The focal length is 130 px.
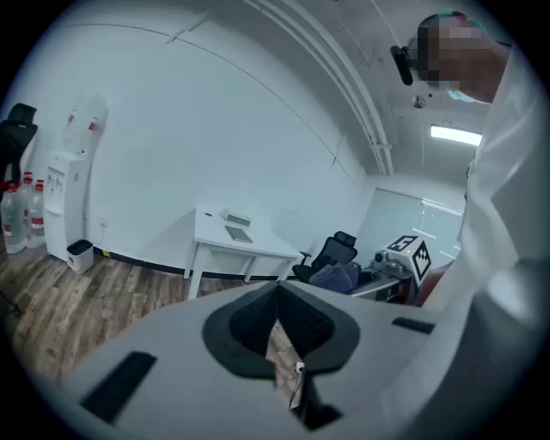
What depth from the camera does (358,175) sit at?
237.2cm

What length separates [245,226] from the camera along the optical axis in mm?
1186

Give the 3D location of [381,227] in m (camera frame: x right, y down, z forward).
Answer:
(2.284, 0.191, 2.291)

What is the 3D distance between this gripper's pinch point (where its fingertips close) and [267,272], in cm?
167.4

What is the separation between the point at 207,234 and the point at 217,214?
0.492m

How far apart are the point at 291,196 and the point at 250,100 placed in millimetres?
1095

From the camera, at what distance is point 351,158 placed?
6.665ft

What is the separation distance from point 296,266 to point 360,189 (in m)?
2.369

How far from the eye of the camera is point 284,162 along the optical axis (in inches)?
52.44

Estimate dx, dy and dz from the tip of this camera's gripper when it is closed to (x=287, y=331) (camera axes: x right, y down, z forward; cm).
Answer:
(0.3, 4.0, -2.3)

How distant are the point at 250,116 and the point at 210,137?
15.74 inches

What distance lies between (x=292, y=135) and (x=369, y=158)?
2378 mm

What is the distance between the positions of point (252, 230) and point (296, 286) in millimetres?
1093

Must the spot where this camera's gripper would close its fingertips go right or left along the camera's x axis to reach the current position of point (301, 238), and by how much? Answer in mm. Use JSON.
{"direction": "right", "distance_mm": 403}

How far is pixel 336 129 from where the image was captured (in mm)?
1589

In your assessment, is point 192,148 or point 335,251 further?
point 335,251

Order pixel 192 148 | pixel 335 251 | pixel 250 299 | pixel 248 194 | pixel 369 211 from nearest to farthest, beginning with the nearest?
1. pixel 250 299
2. pixel 192 148
3. pixel 248 194
4. pixel 335 251
5. pixel 369 211

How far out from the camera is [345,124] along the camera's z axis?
5.411 ft

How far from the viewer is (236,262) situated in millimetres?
1344

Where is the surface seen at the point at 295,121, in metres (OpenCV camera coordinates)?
(0.226, -1.052, 1.208)

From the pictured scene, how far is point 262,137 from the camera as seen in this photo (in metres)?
1.099

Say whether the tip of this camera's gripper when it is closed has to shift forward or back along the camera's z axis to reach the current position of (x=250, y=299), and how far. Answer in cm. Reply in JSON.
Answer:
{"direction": "back", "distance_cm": 3.1}

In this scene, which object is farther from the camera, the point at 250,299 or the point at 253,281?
the point at 253,281

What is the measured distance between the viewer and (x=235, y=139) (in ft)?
3.219

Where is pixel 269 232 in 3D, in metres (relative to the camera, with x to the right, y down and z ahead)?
(-0.054, 0.155, 1.413)

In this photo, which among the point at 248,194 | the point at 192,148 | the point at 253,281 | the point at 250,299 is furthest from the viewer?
the point at 253,281

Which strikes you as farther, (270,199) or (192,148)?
(270,199)
